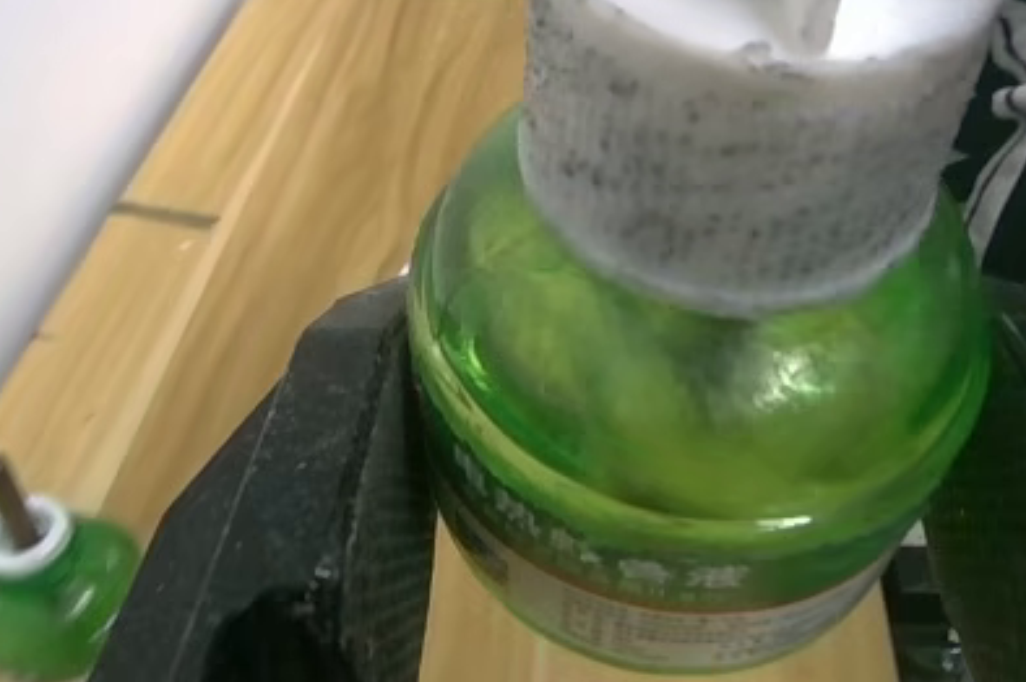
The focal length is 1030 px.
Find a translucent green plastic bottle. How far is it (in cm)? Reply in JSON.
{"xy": [680, 488], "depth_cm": 6.2}
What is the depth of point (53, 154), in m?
0.387
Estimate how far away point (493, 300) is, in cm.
6.6
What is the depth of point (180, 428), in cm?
33.3
